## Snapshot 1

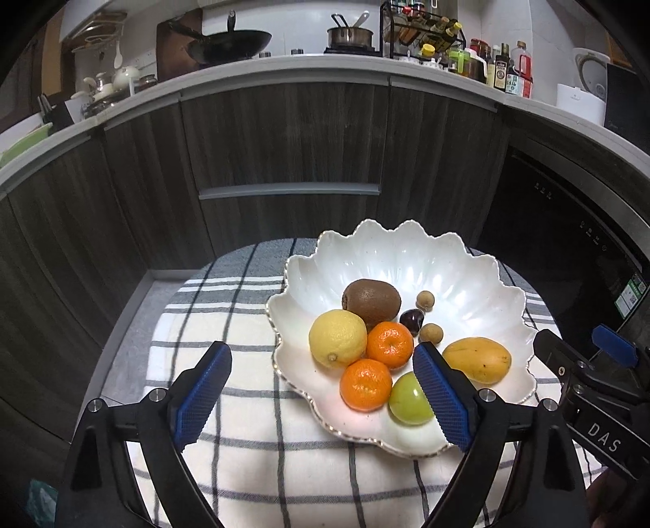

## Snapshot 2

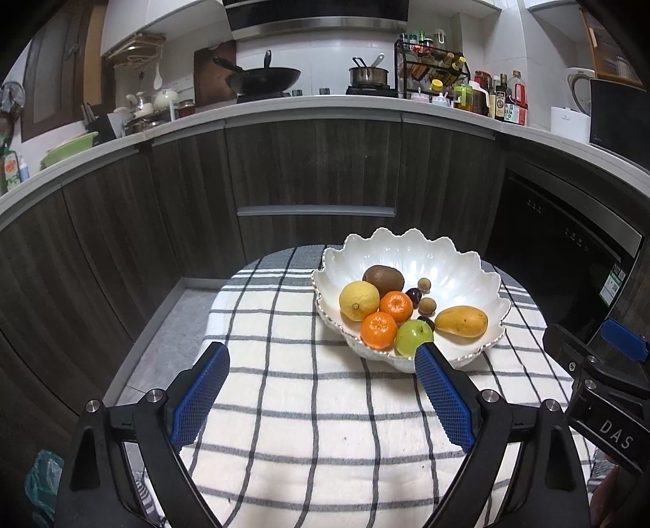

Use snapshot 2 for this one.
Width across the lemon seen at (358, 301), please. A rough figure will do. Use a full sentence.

The estimated width of the lemon seen at (358, 301) is 56 mm.

